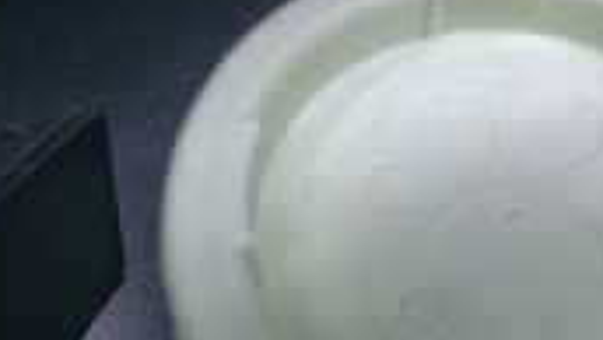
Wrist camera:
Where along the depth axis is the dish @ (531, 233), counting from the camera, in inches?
The camera is 3.1 inches from the dish @ (531, 233).
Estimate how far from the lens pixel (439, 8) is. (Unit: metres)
0.093 metres from the camera.
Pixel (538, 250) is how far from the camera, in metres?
That's 0.079 metres.
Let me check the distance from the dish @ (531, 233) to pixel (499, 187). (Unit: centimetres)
0.6 centimetres or so.
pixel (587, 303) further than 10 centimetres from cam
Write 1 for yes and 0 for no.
0
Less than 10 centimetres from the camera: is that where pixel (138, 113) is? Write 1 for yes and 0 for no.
0
